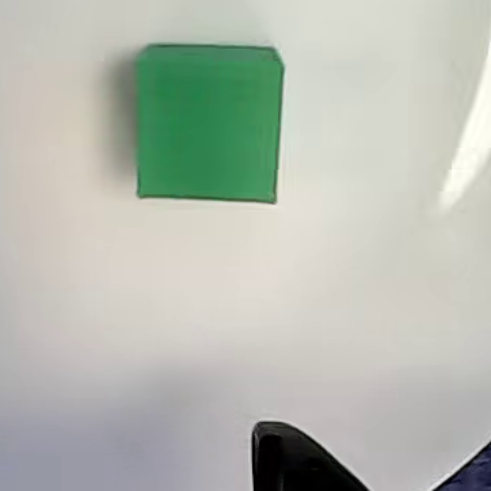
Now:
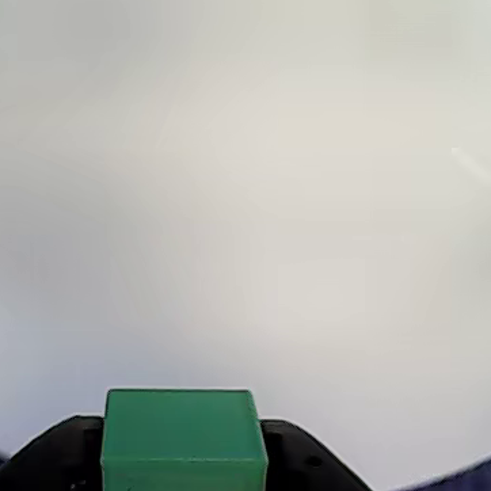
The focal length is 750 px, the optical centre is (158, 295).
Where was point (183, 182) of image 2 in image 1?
out of view
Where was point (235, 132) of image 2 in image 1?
[29, 151]
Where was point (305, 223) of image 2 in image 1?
[127, 261]
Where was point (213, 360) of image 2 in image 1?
[30, 428]
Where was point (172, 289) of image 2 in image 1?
out of view
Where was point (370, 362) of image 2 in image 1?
[224, 423]
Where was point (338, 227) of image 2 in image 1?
[170, 263]
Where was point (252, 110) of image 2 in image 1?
[50, 121]
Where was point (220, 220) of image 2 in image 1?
[19, 263]
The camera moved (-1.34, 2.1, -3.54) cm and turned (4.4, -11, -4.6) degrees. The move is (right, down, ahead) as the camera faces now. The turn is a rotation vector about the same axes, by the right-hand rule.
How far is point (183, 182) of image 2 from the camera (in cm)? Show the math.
In image 1: out of view, so can't triangulate
Depth: about 17.2 cm
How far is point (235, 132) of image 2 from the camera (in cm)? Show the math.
In image 1: (29, 151)
Lens distortion: small
With the camera's turn undone = (29, 151) rotated by (-4.4, 11, 4.6) degrees = (184, 208)
Parallax in y = 208 - 132 = 76 px
Pixels from centre = 208 - 295 = -87 px
Depth = (focal length * move down - pixels from centre * move ahead) / parallax = (750 * 2.1 - (-87) * (-3.54)) / 76 = (1575 - 307.98) / 76 = 1267.02 / 76 = 16.7 cm
